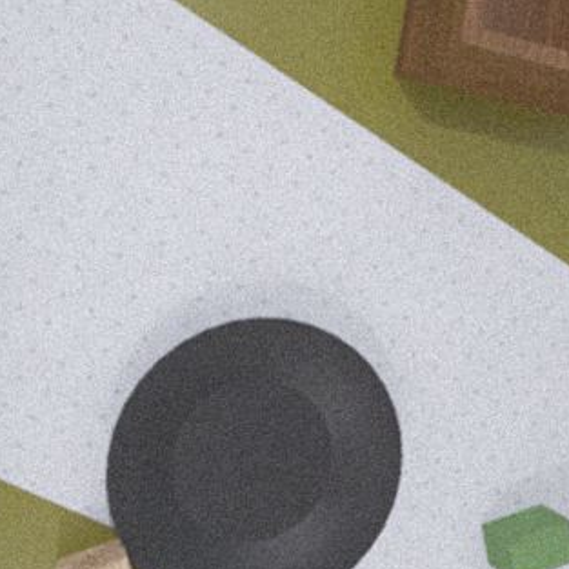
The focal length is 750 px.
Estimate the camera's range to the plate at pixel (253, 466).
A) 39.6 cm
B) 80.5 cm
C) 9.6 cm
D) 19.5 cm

A) 39.6 cm

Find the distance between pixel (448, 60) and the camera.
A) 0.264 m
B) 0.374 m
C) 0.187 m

B) 0.374 m

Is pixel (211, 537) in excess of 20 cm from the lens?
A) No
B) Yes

B) Yes

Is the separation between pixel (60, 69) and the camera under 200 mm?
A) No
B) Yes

A) No

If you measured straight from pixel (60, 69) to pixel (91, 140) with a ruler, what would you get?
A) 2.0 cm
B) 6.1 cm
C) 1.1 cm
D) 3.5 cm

D) 3.5 cm

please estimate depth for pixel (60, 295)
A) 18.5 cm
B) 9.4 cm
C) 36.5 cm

C) 36.5 cm

